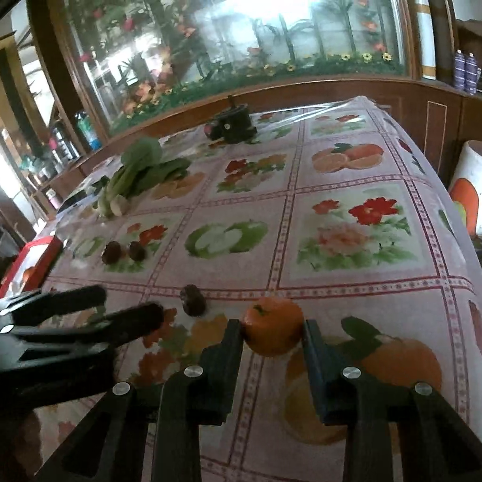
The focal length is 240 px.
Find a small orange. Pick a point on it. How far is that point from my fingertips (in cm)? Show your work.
Where the fingertips would meet: pixel (271, 330), depth ≈ 12.9 cm
Small orange: pixel (272, 323), depth ≈ 11.2 cm
Forward = object depth - fingertip depth = 11.2 - 12.9 = -1.7 cm
Right of the fingertips ≈ 0.0 cm
Down from the fingertips ≈ -0.8 cm
Straight-line distance = √(forward² + right² + down²) = √((-1.7)² + 0.0² + (-0.8)²) = 1.9 cm
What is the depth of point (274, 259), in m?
0.193
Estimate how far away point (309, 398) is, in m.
0.117
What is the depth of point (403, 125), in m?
0.918
